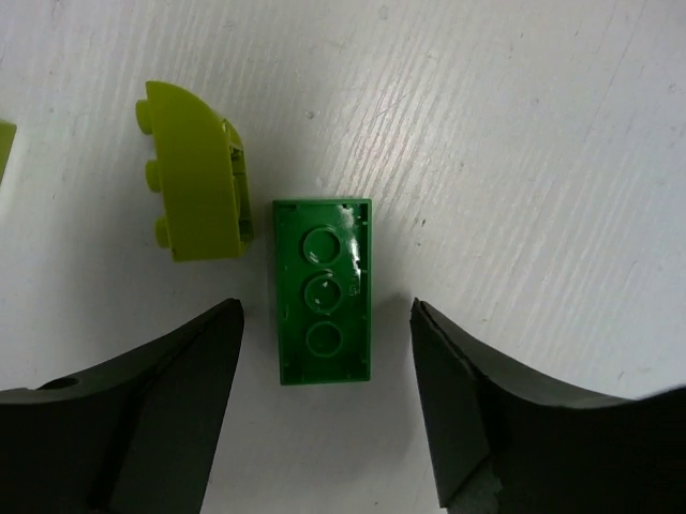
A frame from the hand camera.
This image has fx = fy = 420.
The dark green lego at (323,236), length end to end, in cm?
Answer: about 6 cm
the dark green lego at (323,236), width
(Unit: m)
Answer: about 0.03 m
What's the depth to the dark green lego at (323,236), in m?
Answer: about 0.14 m
